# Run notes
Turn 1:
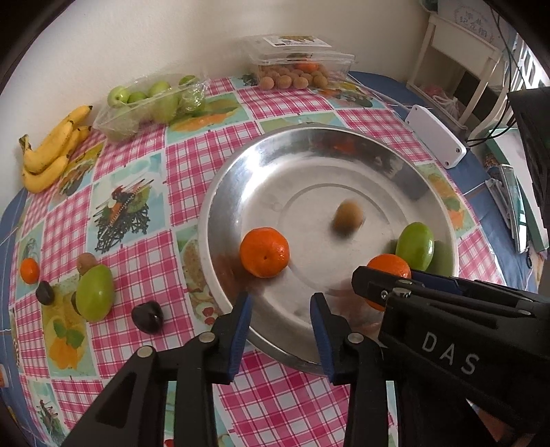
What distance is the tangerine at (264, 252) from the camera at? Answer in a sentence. From where the picture was taken, the tangerine at (264, 252) is about 14.9 cm away.
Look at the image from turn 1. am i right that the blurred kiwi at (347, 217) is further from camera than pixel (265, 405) Yes.
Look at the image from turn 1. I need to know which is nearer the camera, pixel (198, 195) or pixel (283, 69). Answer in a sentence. For pixel (198, 195) versus pixel (283, 69), closer to the camera is pixel (198, 195).
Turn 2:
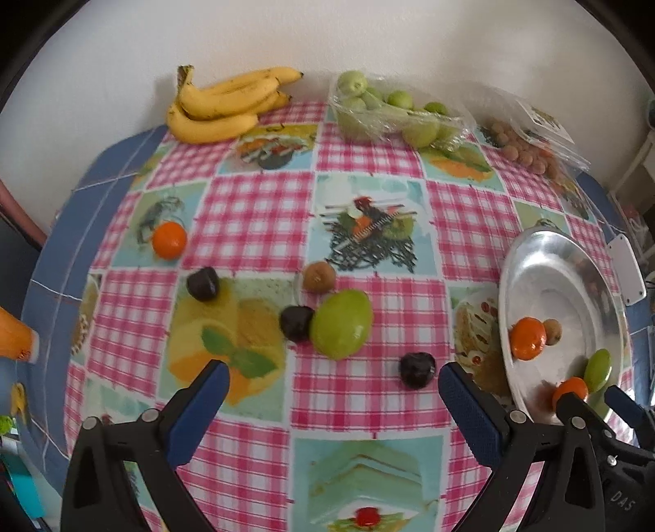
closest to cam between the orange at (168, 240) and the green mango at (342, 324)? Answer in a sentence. Of the green mango at (342, 324) and the orange at (168, 240), the one nearer the lens is the green mango.
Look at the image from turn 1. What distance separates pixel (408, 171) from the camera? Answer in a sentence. The distance between the lens and pixel (408, 171) is 19.6 cm.
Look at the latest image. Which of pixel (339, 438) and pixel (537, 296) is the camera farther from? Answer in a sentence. Of pixel (339, 438) and pixel (537, 296), the camera is farther from pixel (537, 296).
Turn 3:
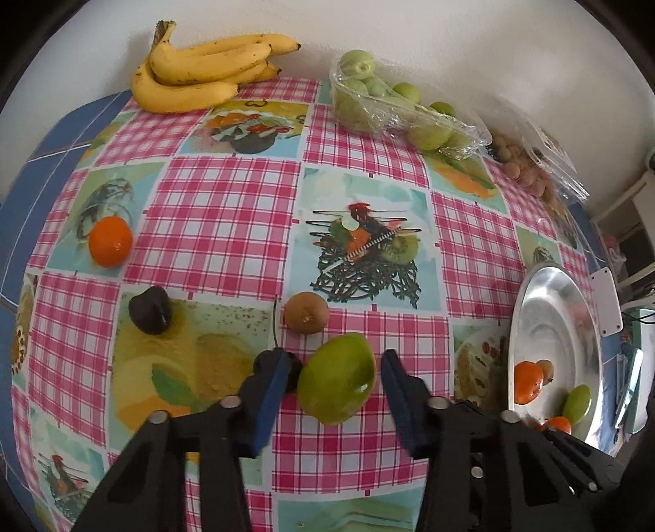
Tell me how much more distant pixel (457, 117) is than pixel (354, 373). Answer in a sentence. Compared with pixel (354, 373), pixel (457, 117) is farther from the lens by 12.9 cm.
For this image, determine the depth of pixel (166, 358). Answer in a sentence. Pixel (166, 358) appears at a camera distance of 13.3 cm.
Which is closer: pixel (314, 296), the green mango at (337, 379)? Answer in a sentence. Out of pixel (314, 296) and the green mango at (337, 379), closest to the camera is the green mango at (337, 379).
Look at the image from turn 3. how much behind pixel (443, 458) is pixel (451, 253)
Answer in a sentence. Depth-wise, pixel (451, 253) exceeds pixel (443, 458) by 15.1 cm.
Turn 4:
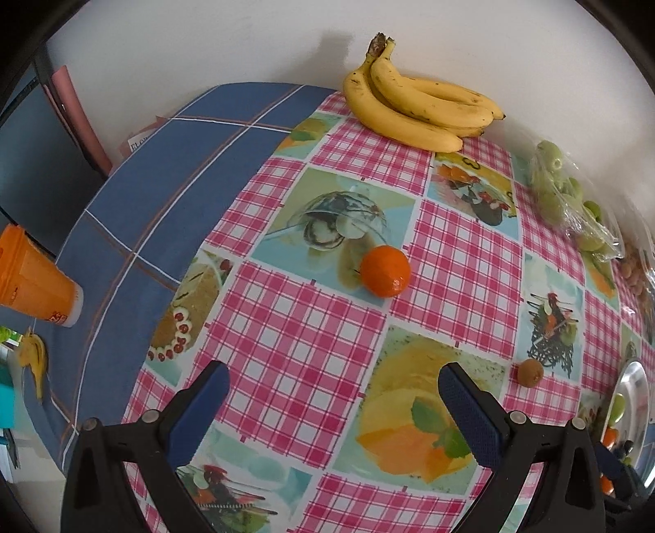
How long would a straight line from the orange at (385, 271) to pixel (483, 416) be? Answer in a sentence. Between the orange at (385, 271) and pixel (483, 416), the distance is 11.9 cm.
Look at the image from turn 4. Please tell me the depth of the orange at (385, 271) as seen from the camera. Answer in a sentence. The depth of the orange at (385, 271) is 17.1 cm.
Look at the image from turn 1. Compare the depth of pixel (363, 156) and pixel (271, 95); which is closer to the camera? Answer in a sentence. For pixel (363, 156) versus pixel (271, 95), closer to the camera is pixel (363, 156).
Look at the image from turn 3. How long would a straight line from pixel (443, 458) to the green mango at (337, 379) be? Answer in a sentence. The segment joining pixel (443, 458) and the green mango at (337, 379) has a length of 7.1 cm.
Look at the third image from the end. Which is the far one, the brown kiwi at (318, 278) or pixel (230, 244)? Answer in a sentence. Comparing the brown kiwi at (318, 278) with pixel (230, 244), the object at greater depth is pixel (230, 244).
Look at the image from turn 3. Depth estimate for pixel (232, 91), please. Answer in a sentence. From where the picture was taken, pixel (232, 91) is about 20.7 cm away.
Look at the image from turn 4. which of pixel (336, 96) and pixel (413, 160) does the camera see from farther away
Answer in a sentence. Checking pixel (336, 96) against pixel (413, 160), the farther from the camera turns out to be pixel (336, 96).
